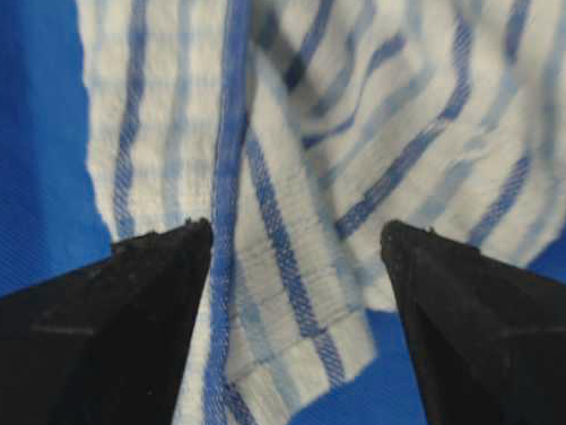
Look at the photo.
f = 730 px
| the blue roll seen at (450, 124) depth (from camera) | not in view |
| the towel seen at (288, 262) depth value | 21.6 cm |
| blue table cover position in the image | (6, 94) |
